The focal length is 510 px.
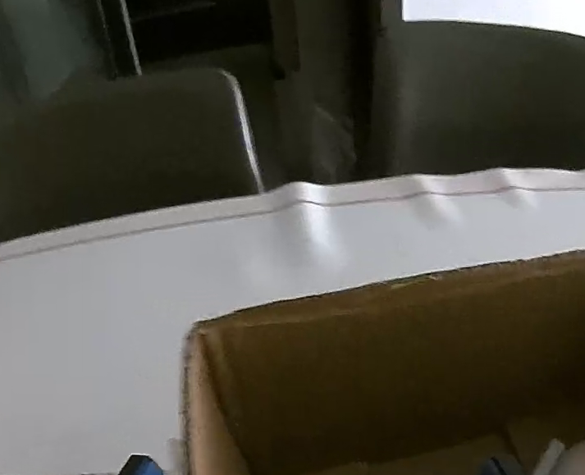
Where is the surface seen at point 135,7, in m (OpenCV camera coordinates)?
(-0.962, -1.454, 2.802)

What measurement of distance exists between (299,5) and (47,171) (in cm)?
108.0

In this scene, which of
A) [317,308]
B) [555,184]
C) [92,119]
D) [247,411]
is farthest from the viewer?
[92,119]

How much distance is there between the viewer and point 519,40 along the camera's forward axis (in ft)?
2.107

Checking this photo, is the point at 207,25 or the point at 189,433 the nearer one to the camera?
the point at 189,433

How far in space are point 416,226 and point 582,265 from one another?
27.4 centimetres

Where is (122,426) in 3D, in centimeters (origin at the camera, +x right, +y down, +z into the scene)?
(-12.4, 13.1, 33.0)

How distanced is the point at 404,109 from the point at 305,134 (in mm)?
1006

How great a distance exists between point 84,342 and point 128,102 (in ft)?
0.930

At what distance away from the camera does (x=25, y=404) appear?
0.353 metres

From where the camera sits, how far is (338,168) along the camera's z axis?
175.6 centimetres

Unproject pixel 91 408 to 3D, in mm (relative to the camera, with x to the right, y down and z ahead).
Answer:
(-154, 123, 345)

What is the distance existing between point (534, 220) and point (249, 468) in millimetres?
369

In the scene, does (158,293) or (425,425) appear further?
(158,293)

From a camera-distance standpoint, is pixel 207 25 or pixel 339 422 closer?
pixel 339 422

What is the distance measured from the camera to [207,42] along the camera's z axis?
2992mm

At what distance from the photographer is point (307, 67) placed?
1.527 metres

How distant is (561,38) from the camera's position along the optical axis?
2.093ft

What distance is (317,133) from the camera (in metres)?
1.669

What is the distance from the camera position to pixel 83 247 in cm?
50.5

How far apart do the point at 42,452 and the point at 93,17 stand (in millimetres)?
1262

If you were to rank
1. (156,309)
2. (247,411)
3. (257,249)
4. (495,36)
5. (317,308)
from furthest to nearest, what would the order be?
(495,36)
(257,249)
(156,309)
(247,411)
(317,308)

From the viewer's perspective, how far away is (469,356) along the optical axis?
8.82 inches
